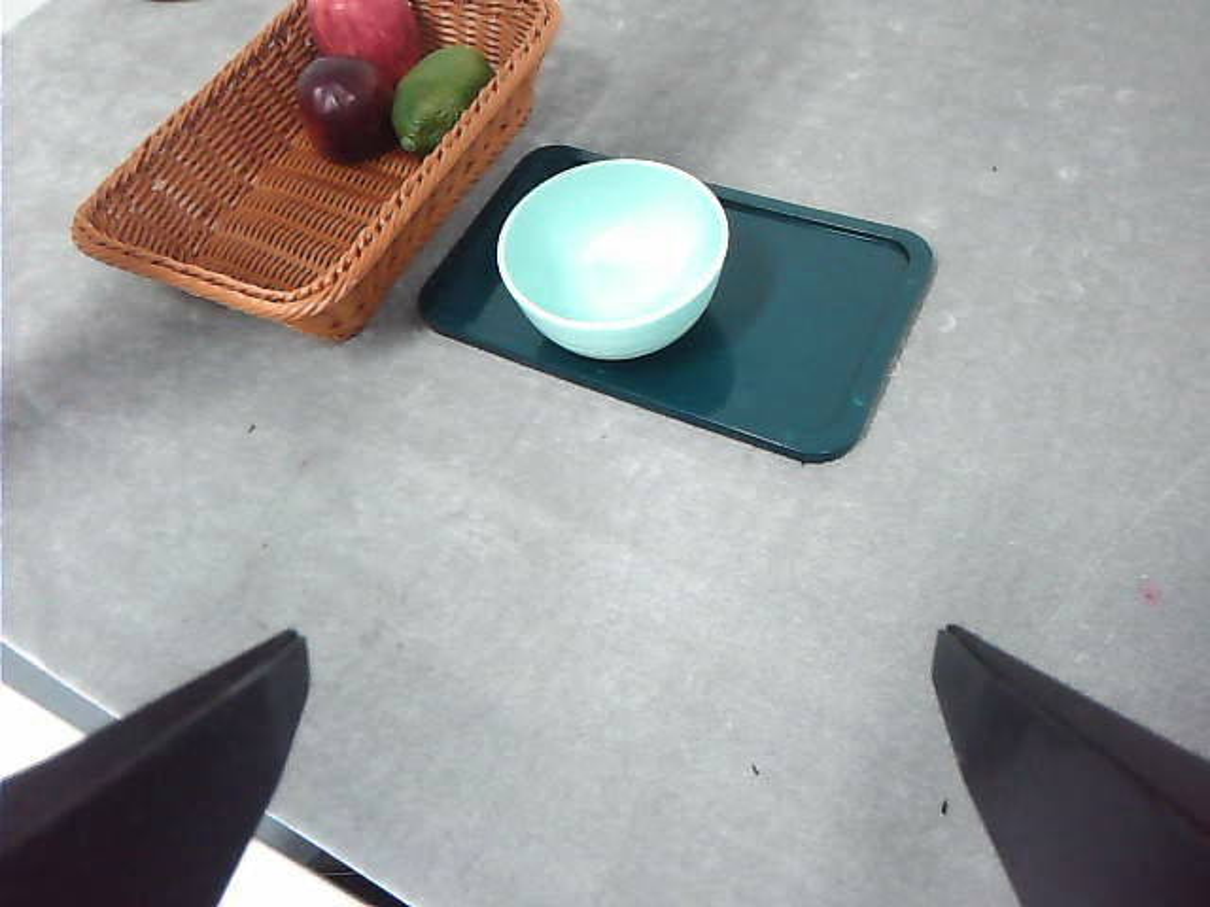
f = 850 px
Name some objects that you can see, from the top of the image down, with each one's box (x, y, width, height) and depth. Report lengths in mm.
- brown wicker basket: [72, 0, 488, 338], 561 mm
- green avocado: [391, 45, 102, 108], 513 mm
- red apple: [297, 57, 98, 106], 522 mm
- dark green tray: [420, 145, 512, 316], 455 mm
- mint green bowl: [497, 159, 233, 200], 488 mm

